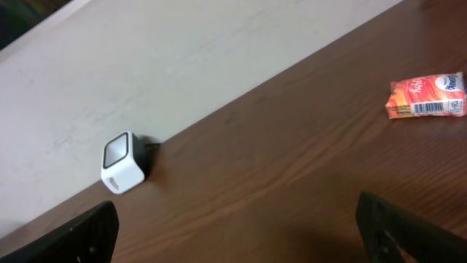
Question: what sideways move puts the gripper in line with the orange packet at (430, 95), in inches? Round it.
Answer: Something like 9 inches right.

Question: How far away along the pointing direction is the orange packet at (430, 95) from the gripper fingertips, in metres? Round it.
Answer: 0.20 metres along the approach axis.

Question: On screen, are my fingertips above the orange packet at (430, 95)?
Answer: No.

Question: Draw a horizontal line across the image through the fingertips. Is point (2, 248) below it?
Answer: Yes.

